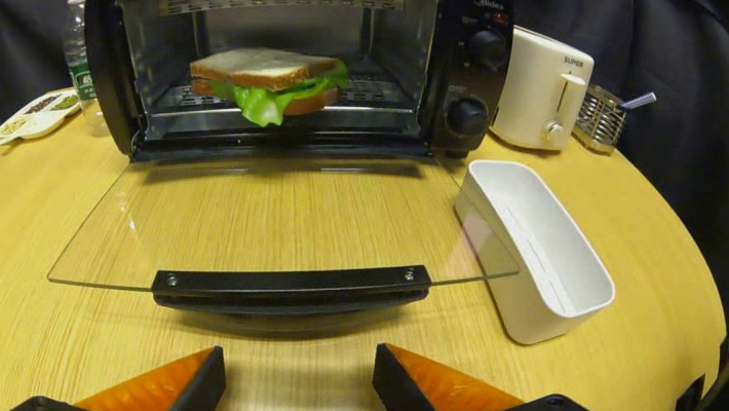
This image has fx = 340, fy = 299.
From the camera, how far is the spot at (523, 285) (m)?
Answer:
0.163m
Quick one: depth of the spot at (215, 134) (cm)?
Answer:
24.2cm
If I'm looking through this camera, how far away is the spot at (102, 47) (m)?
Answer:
0.157m
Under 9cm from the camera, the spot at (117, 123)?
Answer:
No
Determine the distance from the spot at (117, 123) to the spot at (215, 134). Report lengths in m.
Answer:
0.088m
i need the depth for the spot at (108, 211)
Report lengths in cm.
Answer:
20.3cm
